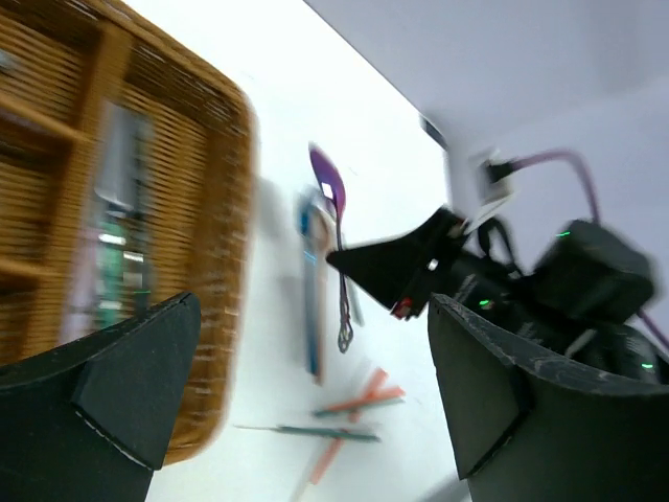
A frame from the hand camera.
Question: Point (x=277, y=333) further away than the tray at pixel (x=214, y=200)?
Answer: yes

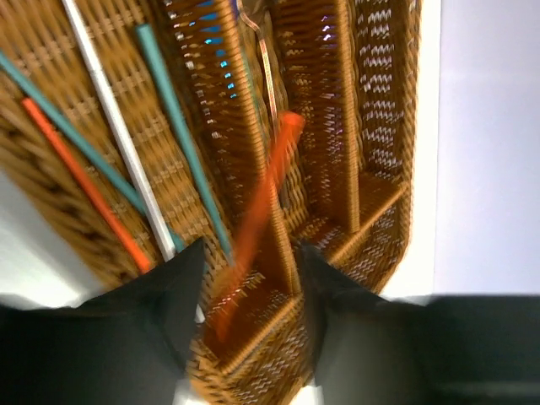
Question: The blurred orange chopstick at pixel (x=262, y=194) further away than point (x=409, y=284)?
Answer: no

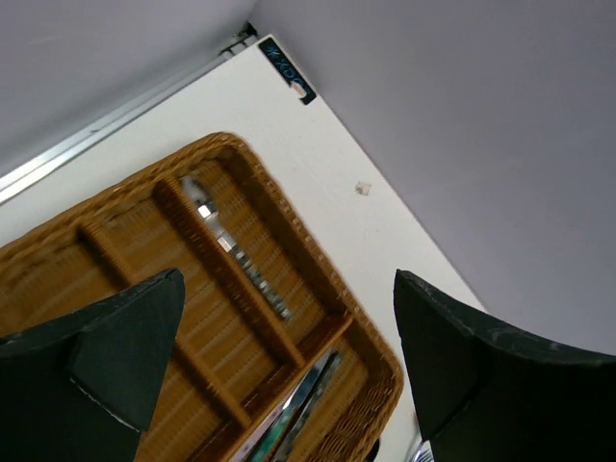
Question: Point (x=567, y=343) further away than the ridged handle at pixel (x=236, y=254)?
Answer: yes

